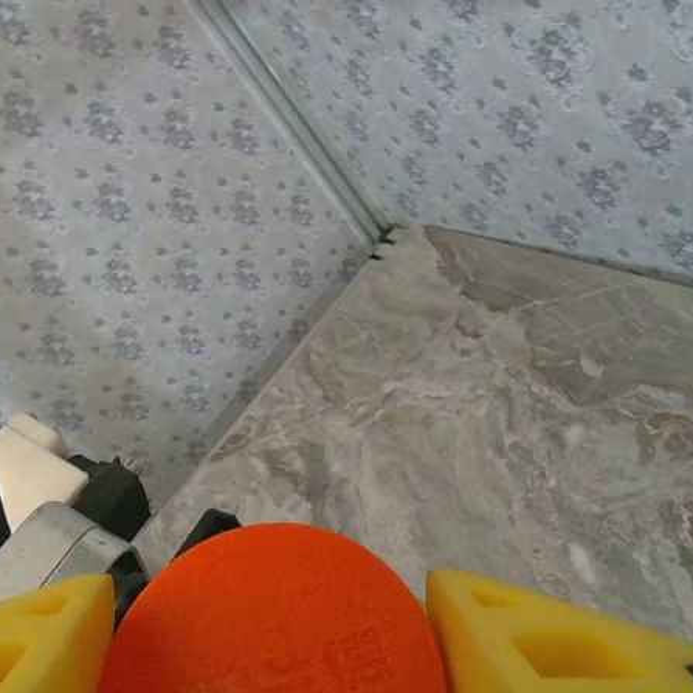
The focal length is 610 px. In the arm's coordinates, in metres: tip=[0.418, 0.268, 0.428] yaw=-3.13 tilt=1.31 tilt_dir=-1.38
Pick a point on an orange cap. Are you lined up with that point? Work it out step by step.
Orange cap: at (276, 636)
Where the gripper would land if lowered vertically: (269, 602)
Gap right in the picture ≈ 0.005 m
Gap up in the picture ≈ -0.008 m
Picture right, in the arm's axes = (cos(yaw), sin(yaw)) = (cos(-3.13), sin(-3.13)) = (-1.000, -0.012)
Picture up, in the arm's axes = (-sin(yaw), cos(yaw)) = (0.012, -1.000)
Move = gap right × picture right + gap up × picture up = 0.005 × (-1.000, -0.012) + (-0.008) × (0.012, -1.000) = (-0.005, 0.008) m
Target = tip + move = (0.418, 0.268) + (-0.005, 0.008) = (0.413, 0.276) m
Length of the move = √((-0.005)² + 0.008²) = 0.009 m
Lined up (within 0.02 m)? 0.009 < 0.02, so yes
